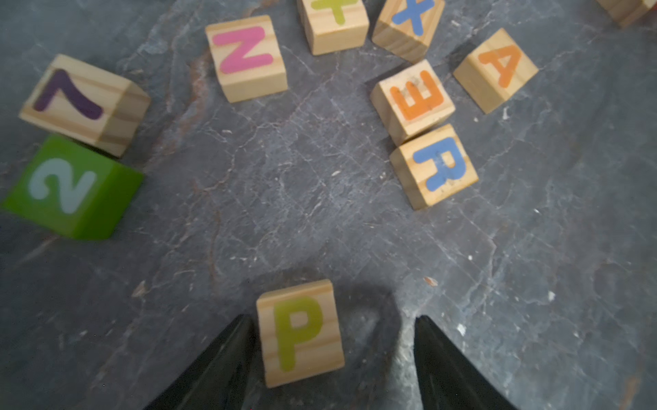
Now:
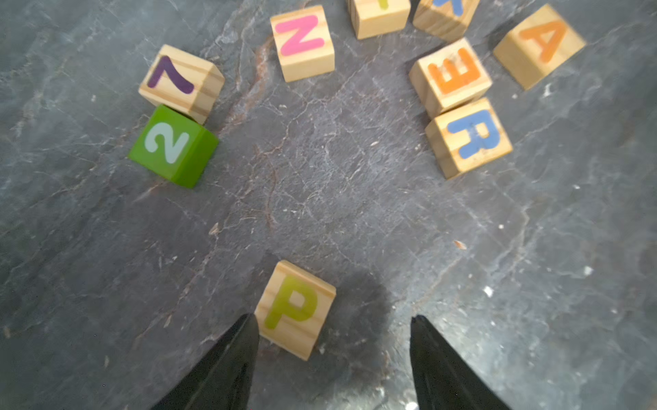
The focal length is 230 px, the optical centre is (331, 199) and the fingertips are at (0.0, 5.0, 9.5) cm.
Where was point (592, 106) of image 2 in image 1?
[545, 129]
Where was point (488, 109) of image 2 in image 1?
[453, 136]
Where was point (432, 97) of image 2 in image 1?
[396, 123]
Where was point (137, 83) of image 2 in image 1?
[22, 102]
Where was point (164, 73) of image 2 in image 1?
[58, 92]
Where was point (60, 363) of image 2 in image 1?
out of view
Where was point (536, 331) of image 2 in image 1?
[508, 366]
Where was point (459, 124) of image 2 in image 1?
[424, 153]
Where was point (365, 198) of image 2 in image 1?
[328, 236]
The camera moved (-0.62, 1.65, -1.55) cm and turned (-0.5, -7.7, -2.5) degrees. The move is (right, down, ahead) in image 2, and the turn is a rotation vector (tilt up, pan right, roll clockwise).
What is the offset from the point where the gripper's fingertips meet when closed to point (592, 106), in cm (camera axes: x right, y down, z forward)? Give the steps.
Same point in image 1: (545, 129)
Lens distortion: small
Without the rotation = (545, 129) rotated by (0.5, 7.7, 2.5) degrees = (616, 127)
Disparity in x = 616 - 592 = 24 px
Pixels from centre = 616 - 331 = 285 px
Depth = (focal length * move right - pixels from centre * move ahead) / disparity = (230 * (-0.62) - 285 * (-1.55)) / 24 = (-142.6 - (-441.75)) / 24 = 299.15 / 24 = 12.5 cm
Right of the camera ≈ 14.3 cm
Down from the camera ≈ -4.7 cm
Offset = (right, down, depth) - fingertips = (14.3, -4.7, 12.5) - (0.0, 5.0, 9.5) = (14.3, -9.7, 3.0) cm
Is that point where the fingertips would close? no
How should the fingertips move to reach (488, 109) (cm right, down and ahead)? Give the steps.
Same point in image 1: (453, 136)
Lens distortion: small
Without the rotation = (453, 136) rotated by (0.5, 7.7, 2.5) degrees = (499, 135)
Disparity in y = 135 - 109 = 26 px
Pixels from centre = 135 - 199 = -64 px
Depth = (focal length * move down - pixels from centre * move ahead) / disparity = (230 * 1.65 - (-64) * (-1.55)) / 26 = (379.5 - 99.2) / 26 = 280.3 / 26 = 10.8 cm
Right of the camera ≈ 7.4 cm
Down from the camera ≈ -4.0 cm
Offset = (right, down, depth) - fingertips = (7.4, -4.0, 10.8) - (0.0, 5.0, 9.5) = (7.4, -9.0, 1.3) cm
Is that point where the fingertips would close? no
